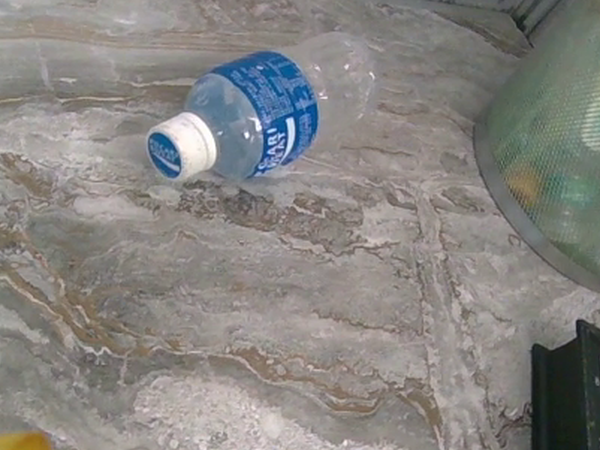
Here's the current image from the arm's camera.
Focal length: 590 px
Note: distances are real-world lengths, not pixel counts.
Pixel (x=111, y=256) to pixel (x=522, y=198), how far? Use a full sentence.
As the crow flies, pixel (x=111, y=256) to pixel (x=522, y=198) is 296 millimetres.
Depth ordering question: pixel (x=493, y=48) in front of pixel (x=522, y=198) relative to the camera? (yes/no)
No.
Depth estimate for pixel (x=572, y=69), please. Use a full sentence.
The distance between the lens and pixel (x=572, y=69) is 408 millimetres.
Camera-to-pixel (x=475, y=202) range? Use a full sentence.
Pixel (x=475, y=202) sits 447 millimetres from the camera.
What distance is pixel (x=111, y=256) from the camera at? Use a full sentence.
In camera coordinates, pixel (x=111, y=256) has a depth of 292 millimetres.
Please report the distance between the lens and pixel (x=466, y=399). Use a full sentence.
The depth of pixel (x=466, y=399) is 336 millimetres.
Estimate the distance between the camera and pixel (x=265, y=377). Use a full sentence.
Seen from the camera, pixel (x=265, y=377) lies at a depth of 290 millimetres.
